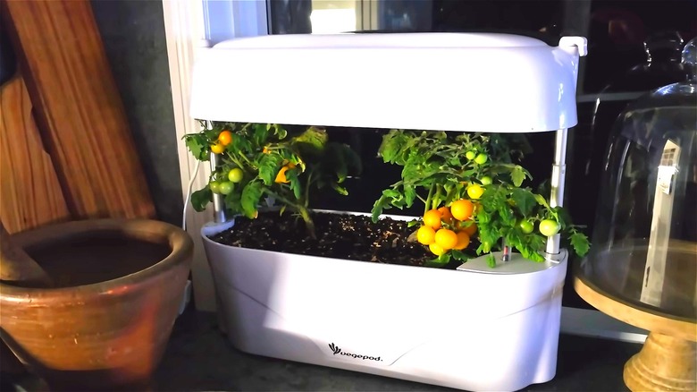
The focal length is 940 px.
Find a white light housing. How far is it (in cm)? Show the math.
Pixel: (392, 81)
Edge pixels: (194, 79), (575, 81)
Size in pixels = √((575 - 194)² + (81 - 79)²) = 381 px
Actual size ≈ 43.2 cm
Depth = focal length · actual size / size in pixels = 940 · 43.2 / 381 = 106.6 cm
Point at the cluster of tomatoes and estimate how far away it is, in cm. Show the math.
Pixel: (448, 227)
Edge pixels: (423, 243), (480, 195)
Size in pixels = √((480 - 423)² + (243 - 195)²) = 75 px
Actual size ≈ 8.9 cm
Depth = focal length · actual size / size in pixels = 940 · 8.9 / 75 = 111.5 cm
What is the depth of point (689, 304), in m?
1.098
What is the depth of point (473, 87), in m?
1.032
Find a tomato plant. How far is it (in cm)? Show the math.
Pixel: (471, 194)
Edge pixels: (380, 153), (587, 248)
Size in pixels = √((587 - 380)² + (248 - 153)²) = 228 px
Actual size ≈ 27.1 cm
Depth = focal length · actual size / size in pixels = 940 · 27.1 / 228 = 111.7 cm
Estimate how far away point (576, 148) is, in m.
1.269
